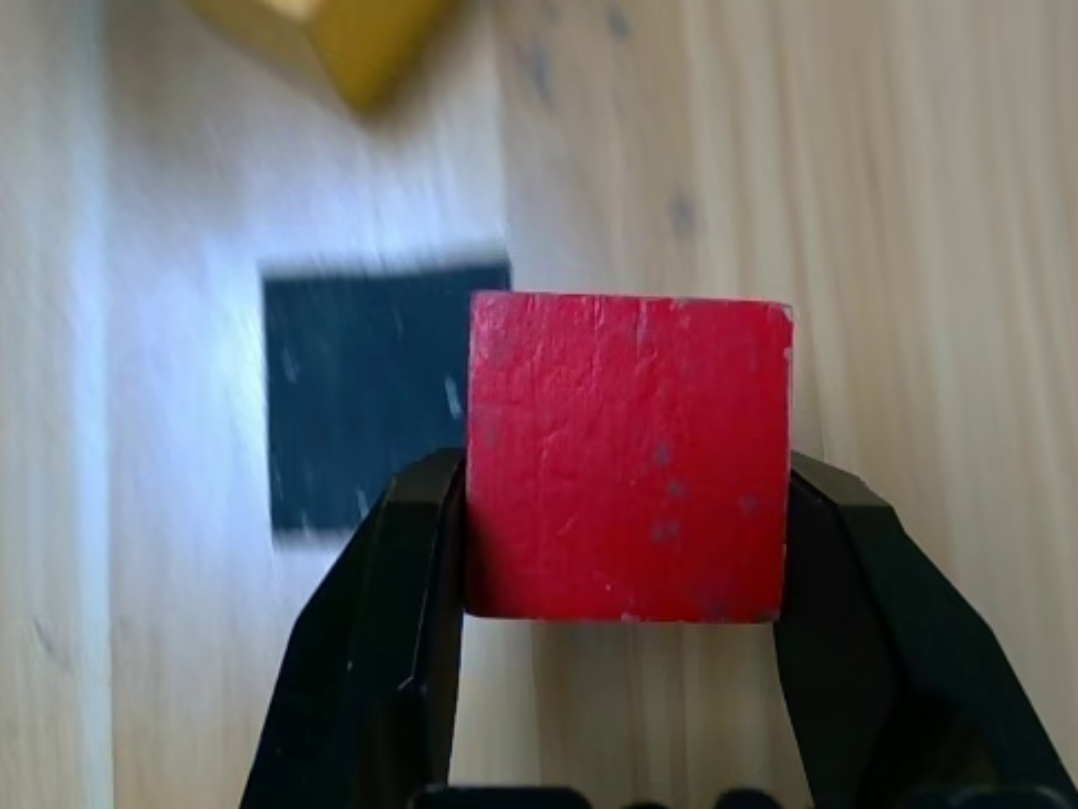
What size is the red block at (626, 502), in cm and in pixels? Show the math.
Real size ≈ 4.2 cm
Opposite edges: (624, 620), (630, 296)
Size in pixels = √((630 - 624)² + (620 - 296)²) = 324 px
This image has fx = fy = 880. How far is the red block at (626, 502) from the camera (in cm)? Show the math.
Depth = focal length · real size / size in pixels = 880 · 4.2 / 324 = 11.4 cm
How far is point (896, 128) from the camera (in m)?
0.178
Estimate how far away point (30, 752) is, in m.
0.161
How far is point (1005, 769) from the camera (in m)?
0.072
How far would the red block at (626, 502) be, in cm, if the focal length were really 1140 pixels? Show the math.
Depth = focal length · real size / size in pixels = 1140 · 4.2 / 324 = 14.8 cm
